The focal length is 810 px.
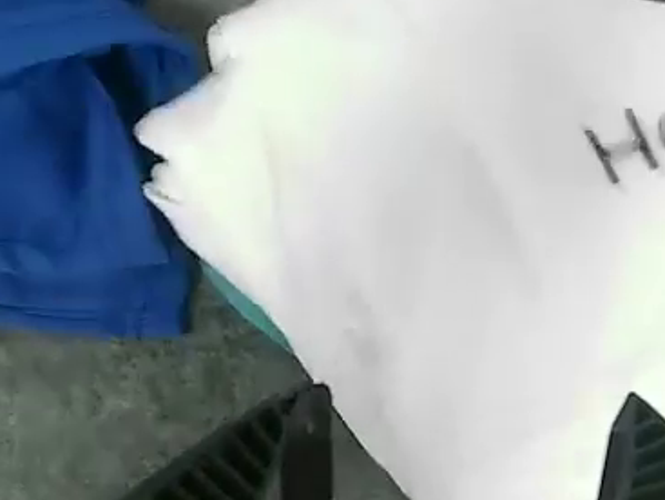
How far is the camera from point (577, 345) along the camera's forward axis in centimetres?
21.2

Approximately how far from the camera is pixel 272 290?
20.3cm

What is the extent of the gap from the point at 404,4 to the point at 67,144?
10.8cm

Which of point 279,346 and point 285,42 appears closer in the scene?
point 285,42

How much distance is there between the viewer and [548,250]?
0.219m

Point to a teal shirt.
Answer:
(247, 316)

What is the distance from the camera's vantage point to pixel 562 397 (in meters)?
0.208

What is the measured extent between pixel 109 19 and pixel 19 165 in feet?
0.179

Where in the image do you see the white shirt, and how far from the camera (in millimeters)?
(517,258), 216 millimeters

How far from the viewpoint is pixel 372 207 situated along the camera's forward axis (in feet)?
0.681

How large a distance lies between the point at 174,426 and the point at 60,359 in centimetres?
4.2

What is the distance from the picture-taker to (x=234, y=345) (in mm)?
278

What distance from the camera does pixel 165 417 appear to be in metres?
0.274

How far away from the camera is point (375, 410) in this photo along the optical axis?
20.4 cm

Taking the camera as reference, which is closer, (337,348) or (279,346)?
(337,348)

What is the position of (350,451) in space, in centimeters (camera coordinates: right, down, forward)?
(0.6, 7.0, 28.3)

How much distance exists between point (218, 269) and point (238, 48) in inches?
2.25

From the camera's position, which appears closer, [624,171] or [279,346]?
[624,171]

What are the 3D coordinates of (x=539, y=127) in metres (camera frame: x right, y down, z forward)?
(0.057, -0.034, 0.224)
